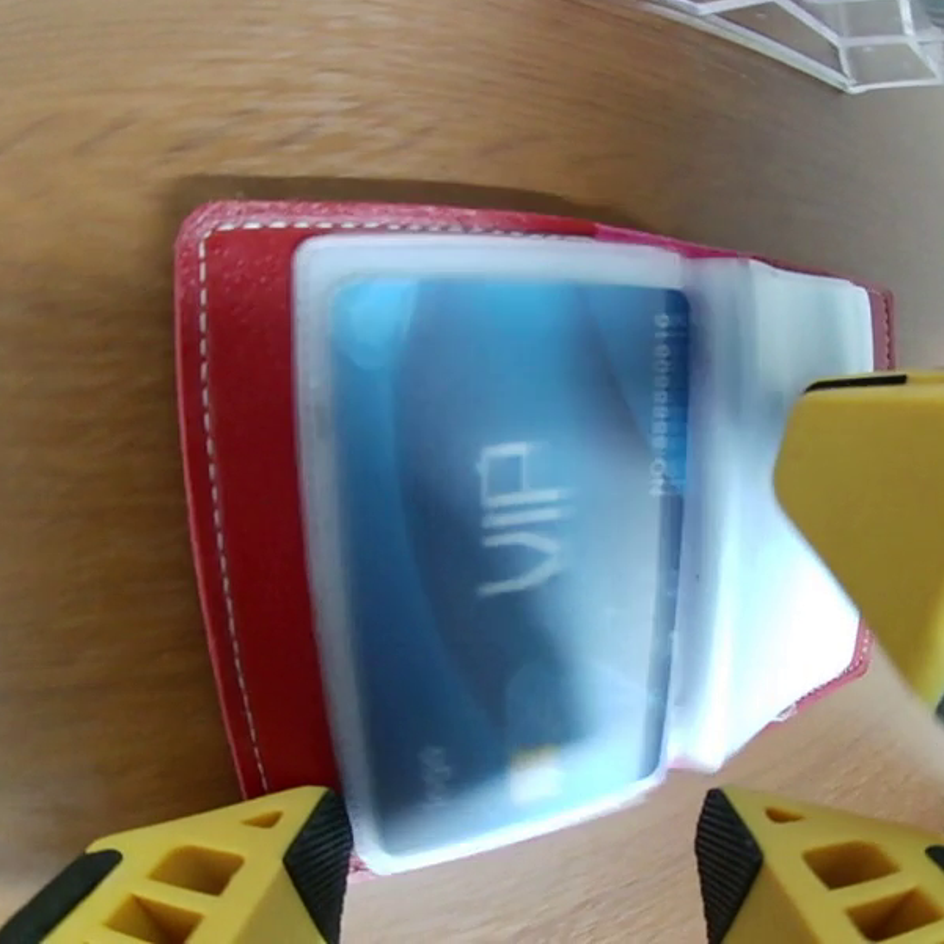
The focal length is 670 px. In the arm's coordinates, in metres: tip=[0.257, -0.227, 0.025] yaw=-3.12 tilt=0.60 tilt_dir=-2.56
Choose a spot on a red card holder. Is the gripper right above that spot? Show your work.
Red card holder: at (236, 245)
Going straight down, the gripper lands at: (527, 787)
Error right in the image ≈ -0.036 m
Error up in the image ≈ 0.080 m
Image right, in the arm's axes = (cos(yaw), sin(yaw)) = (cos(-3.12), sin(-3.12)) = (-1.000, -0.022)
Image up, in the arm's axes = (-sin(yaw), cos(yaw)) = (0.022, -1.000)
Move = error right × image right + error up × image up = -0.036 × (-1.000, -0.022) + 0.080 × (0.022, -1.000) = (0.038, -0.079) m
New position = tip + move = (0.257, -0.227) + (0.038, -0.079) = (0.295, -0.306) m
Length of the move = √(0.038² + (-0.079)²) = 0.088 m
Lined up (within 0.02 m)? 0.088 ≥ 0.02, so no
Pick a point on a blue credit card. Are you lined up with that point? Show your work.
Blue credit card: at (511, 431)
Going straight down, the gripper lands at: (527, 787)
Error right in the image ≈ -0.002 m
Error up in the image ≈ 0.055 m
Image right, in the arm's axes = (cos(yaw), sin(yaw)) = (cos(-3.12), sin(-3.12)) = (-1.000, -0.022)
Image up, in the arm's axes = (-sin(yaw), cos(yaw)) = (0.022, -1.000)
Move = error right × image right + error up × image up = -0.002 × (-1.000, -0.022) + 0.055 × (0.022, -1.000) = (0.003, -0.055) m
New position = tip + move = (0.257, -0.227) + (0.003, -0.055) = (0.260, -0.282) m
Length of the move = √(0.003² + (-0.055)²) = 0.055 m
Lined up (within 0.02 m)? 0.055 ≥ 0.02, so no
